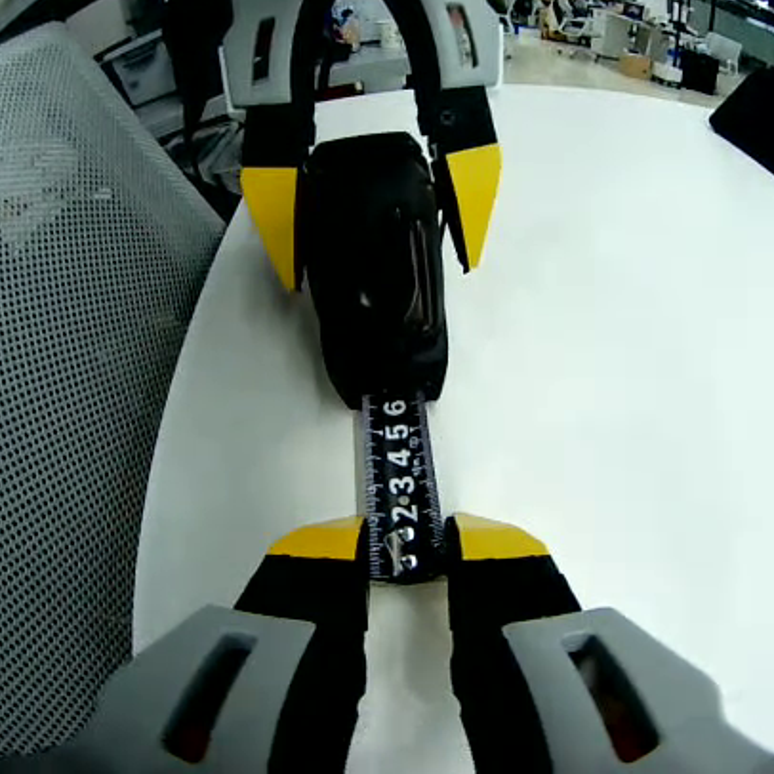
Operator: depth from camera for the tape measure
In millimeters, please. Tell me briefly.
Robot: From the lens, the tape measure is about 114 mm away.
Operator: Any idea how wide the tape measure is (millimeters)? Tell me briefly.
Robot: From the image, the width of the tape measure is estimated at 22 mm.
